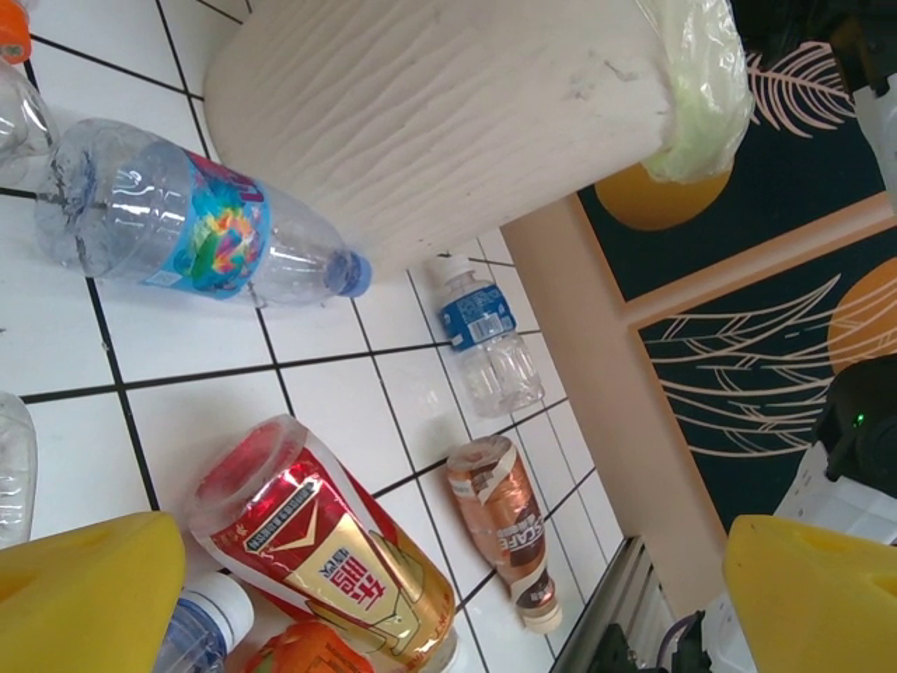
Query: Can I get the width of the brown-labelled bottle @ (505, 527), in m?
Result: approx. 0.055m
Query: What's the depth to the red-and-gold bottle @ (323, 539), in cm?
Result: approx. 24.3cm
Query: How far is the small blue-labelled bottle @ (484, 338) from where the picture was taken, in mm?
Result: approx. 512mm
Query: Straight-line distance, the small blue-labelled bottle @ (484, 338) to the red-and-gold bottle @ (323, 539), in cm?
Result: approx. 29.7cm
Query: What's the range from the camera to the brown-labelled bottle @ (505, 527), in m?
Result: approx. 0.418m
